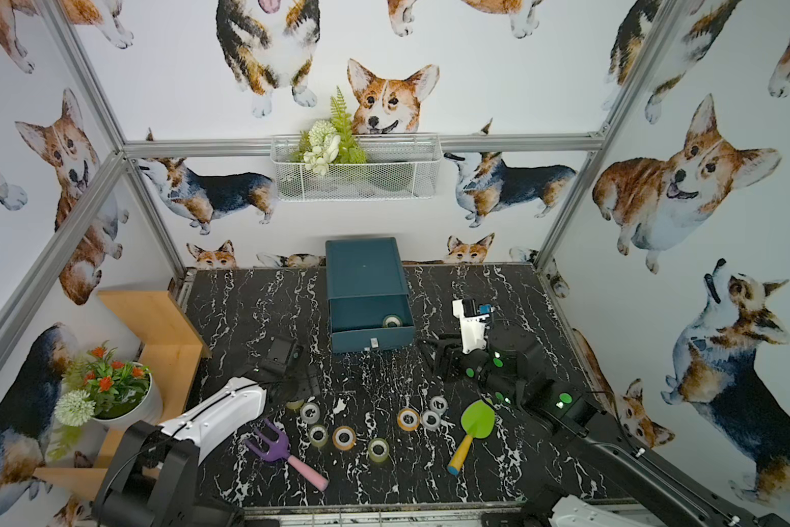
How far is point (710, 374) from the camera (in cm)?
71.0
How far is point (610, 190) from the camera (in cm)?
96.3
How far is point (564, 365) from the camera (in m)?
1.01
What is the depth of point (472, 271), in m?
1.23
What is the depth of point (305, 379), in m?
0.82
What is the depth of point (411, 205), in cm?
111.4
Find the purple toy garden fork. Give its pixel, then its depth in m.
(278, 446), 0.874 m
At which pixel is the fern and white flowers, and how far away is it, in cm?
(333, 141), 79.1 cm
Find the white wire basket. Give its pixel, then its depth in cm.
(397, 167), 86.3 cm
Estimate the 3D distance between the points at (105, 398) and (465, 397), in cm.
80.4
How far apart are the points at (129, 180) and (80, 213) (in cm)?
25.0
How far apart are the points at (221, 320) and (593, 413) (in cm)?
92.9
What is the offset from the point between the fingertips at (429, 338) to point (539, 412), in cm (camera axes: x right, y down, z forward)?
10.5, 8.0, -21.2
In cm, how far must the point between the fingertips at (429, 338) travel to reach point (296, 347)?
25.6
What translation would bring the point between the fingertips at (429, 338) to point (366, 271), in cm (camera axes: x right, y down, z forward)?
-11.0, -14.2, 19.1
